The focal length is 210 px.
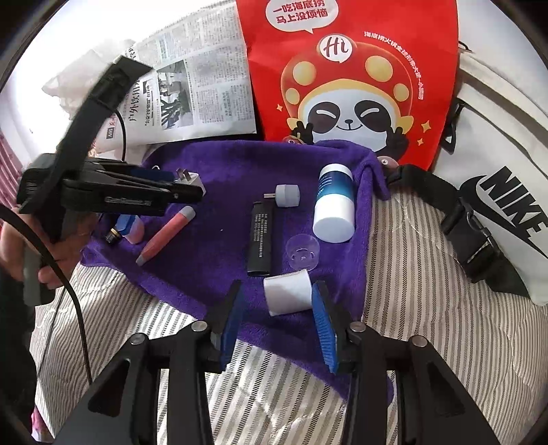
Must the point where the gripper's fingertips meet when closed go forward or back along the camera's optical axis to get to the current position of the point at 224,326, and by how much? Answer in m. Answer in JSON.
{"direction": "back", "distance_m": 0.053}

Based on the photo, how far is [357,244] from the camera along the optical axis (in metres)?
0.149

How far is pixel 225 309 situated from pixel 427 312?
160 mm

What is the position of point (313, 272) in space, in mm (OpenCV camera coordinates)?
(29, 33, 171)

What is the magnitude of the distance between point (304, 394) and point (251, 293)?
0.091 m

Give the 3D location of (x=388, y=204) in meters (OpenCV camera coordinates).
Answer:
(0.123, -0.032, 0.212)

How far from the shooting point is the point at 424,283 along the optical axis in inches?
5.95

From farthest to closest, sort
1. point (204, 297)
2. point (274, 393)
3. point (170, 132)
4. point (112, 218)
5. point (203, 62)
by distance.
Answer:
point (170, 132) → point (112, 218) → point (203, 62) → point (204, 297) → point (274, 393)

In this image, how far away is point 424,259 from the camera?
0.543 feet

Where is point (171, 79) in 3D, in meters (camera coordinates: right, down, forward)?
(-0.154, -0.220, 0.215)

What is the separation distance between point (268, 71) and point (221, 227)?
18.5 centimetres

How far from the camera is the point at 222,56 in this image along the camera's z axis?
182 millimetres

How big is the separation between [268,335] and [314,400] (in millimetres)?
64

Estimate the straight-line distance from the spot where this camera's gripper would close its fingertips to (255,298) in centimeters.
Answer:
4.2

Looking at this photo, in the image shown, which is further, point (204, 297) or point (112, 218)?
point (112, 218)

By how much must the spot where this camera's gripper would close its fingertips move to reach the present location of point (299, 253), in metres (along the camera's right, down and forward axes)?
(0.018, -0.018, 0.053)

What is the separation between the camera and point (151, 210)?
129 millimetres

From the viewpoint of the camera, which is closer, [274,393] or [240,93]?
[274,393]

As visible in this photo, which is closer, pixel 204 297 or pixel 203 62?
pixel 204 297

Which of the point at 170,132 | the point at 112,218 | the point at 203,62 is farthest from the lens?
the point at 170,132

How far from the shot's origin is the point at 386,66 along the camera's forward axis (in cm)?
13.6

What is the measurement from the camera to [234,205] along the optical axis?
0.231 metres

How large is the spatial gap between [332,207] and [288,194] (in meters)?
0.054

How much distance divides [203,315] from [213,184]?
0.598 ft

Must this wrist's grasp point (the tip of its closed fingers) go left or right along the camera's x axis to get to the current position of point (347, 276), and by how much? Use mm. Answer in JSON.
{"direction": "right", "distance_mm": 46}

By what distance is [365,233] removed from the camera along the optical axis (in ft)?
0.496

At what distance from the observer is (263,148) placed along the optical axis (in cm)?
25.1
